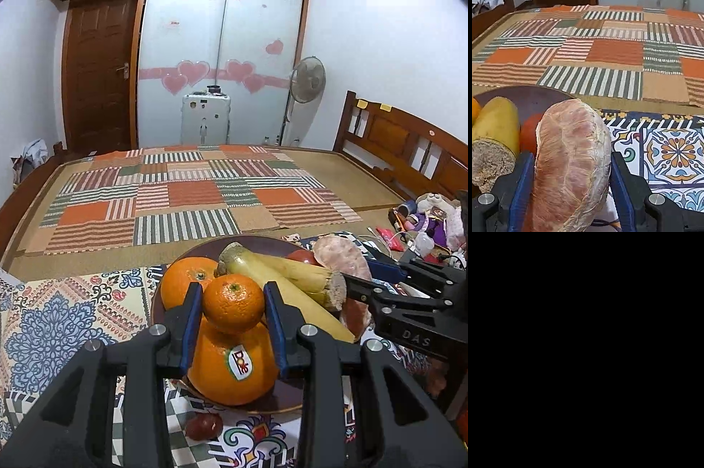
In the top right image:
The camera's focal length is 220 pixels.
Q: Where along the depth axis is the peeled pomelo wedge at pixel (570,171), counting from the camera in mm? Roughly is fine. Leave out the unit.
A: 107
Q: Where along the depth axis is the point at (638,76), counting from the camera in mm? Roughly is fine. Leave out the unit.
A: 592
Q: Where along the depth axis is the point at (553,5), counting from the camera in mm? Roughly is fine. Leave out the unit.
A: 2503
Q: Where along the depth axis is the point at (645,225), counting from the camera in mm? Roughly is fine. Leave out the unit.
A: 70
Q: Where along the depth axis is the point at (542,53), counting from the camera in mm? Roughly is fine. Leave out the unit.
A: 736
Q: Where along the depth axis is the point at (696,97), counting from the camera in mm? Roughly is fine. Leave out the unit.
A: 515
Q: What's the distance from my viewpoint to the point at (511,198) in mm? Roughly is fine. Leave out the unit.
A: 77
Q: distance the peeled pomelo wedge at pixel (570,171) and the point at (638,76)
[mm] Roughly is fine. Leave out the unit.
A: 526
